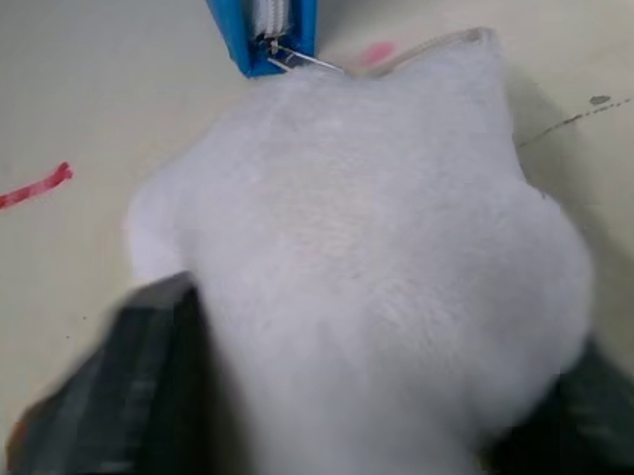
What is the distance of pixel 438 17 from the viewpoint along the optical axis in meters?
0.147

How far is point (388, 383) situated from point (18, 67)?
0.452 feet

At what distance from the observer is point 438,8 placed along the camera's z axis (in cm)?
14.8

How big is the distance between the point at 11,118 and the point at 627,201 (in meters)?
0.142

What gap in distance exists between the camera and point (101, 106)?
0.144m

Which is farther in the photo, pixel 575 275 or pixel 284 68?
pixel 284 68

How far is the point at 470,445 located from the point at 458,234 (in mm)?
23

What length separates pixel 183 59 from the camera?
0.148m

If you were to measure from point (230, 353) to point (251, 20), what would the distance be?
82mm

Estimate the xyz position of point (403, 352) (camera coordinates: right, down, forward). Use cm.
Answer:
(0.9, 1.2, 6.3)

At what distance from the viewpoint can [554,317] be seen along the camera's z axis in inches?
2.65

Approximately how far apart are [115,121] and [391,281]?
100 millimetres

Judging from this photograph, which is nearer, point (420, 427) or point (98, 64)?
point (420, 427)

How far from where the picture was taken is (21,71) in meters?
0.151

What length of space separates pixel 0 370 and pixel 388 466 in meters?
0.087

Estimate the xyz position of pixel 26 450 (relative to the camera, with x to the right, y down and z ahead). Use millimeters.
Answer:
(-31, 23, 60)

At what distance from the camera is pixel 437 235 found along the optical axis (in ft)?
0.226

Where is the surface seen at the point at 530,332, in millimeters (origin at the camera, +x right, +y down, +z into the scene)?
(23, 10, 65)

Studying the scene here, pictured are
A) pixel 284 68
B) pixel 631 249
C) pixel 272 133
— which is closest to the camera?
pixel 272 133

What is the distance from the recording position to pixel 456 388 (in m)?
0.063

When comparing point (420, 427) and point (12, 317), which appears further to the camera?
point (12, 317)

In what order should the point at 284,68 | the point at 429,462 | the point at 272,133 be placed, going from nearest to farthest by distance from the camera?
the point at 429,462, the point at 272,133, the point at 284,68

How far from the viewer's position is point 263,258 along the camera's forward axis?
7.4 cm
